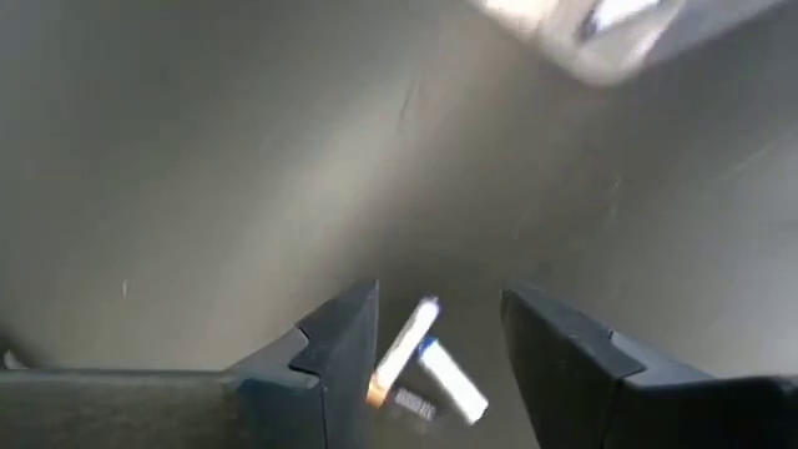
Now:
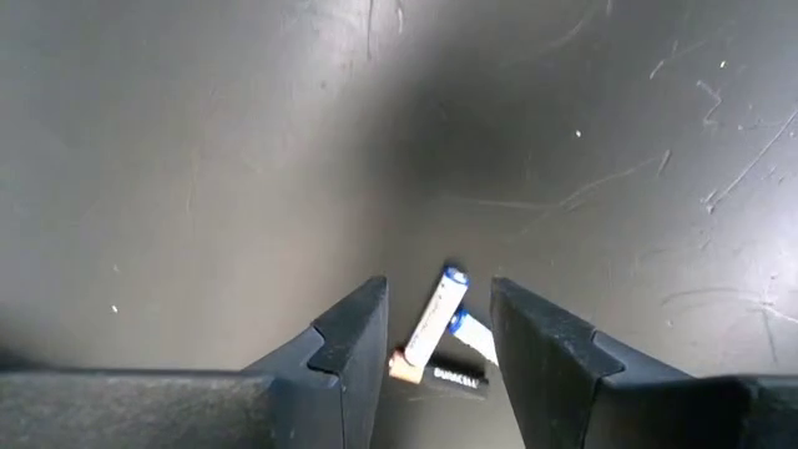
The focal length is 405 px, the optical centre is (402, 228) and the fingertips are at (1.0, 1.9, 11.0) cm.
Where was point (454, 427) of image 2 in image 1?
out of view
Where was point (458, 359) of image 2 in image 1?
[418, 387]
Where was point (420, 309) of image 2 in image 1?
[395, 332]
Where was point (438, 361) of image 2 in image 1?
[400, 386]
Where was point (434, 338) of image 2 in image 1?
[401, 361]
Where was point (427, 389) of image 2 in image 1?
[385, 416]
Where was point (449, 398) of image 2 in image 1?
[403, 428]
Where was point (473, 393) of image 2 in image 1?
[425, 423]
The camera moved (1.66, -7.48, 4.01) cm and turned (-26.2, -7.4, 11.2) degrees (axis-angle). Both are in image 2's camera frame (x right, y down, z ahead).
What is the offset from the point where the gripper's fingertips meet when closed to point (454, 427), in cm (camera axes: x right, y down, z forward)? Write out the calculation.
Match in image 1: out of view, so can't triangulate
Depth ~ 18.0 cm
Right of the camera = (x - centre x) * depth / focal length = (454 - 402) * 18.0 / 405 = 2.3 cm
Down from the camera = (y - centre y) * depth / focal length = (427 - 228) * 18.0 / 405 = 8.8 cm
Offset = (right, down, depth) - fingertips = (2.3, 8.8, 18.0) - (1.0, 1.9, 11.0) = (1.3, 6.9, 7.0) cm
Between the fingers? no
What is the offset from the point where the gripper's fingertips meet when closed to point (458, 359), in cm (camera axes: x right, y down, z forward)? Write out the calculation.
Match in image 1: (418, 387)
Lens distortion: small
Without the rotation = (418, 387) rotated by (26.2, 7.4, -11.2) degrees = (480, 185)
Disparity in y = 185 - 359 = -174 px
Pixels from centre = 185 - 228 = -43 px
Depth = (focal length * move down - pixels from centre * move ahead) / disparity = (405 * (-7.48) - (-43) * 4.01) / (-174) = (-3029.4 - (-172.43)) / (-174) = -2856.97 / (-174) = 16.4 cm
Right of the camera = (x - centre x) * depth / focal length = (458 - 402) * 16.4 / 405 = 2.3 cm
Down from the camera = (y - centre y) * depth / focal length = (359 - 228) * 16.4 / 405 = 5.3 cm
Offset = (right, down, depth) - fingertips = (2.3, 5.3, 16.4) - (1.0, 1.9, 11.0) = (1.3, 3.4, 5.4) cm
Between the fingers? no
